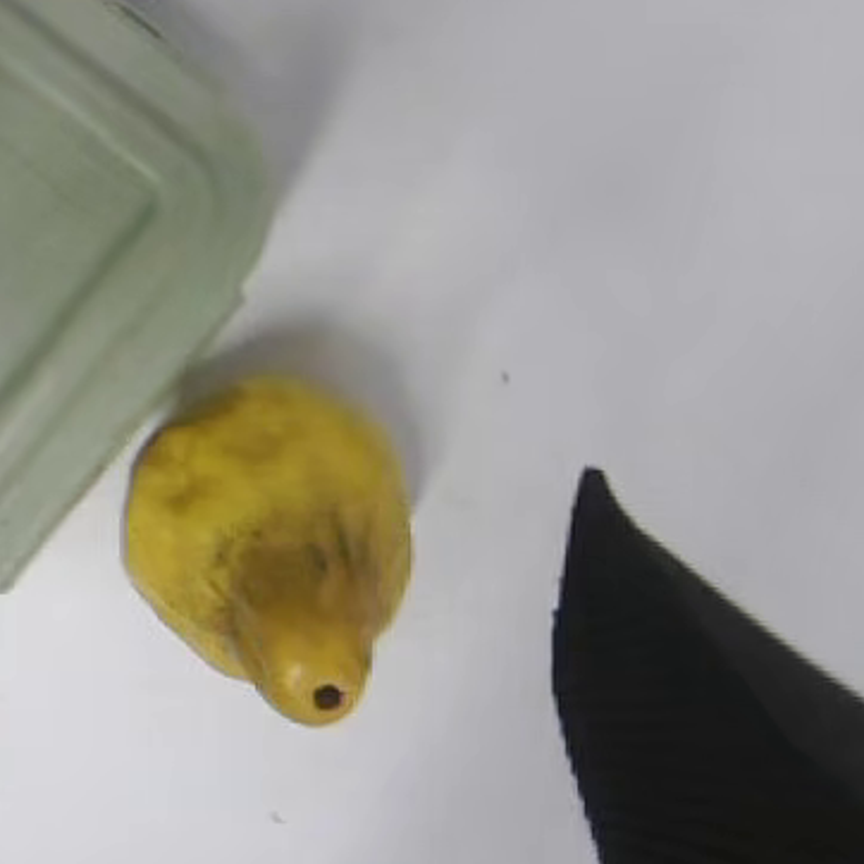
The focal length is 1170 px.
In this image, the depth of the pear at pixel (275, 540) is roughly 24.5 centimetres.
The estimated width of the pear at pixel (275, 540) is 6.7 centimetres.
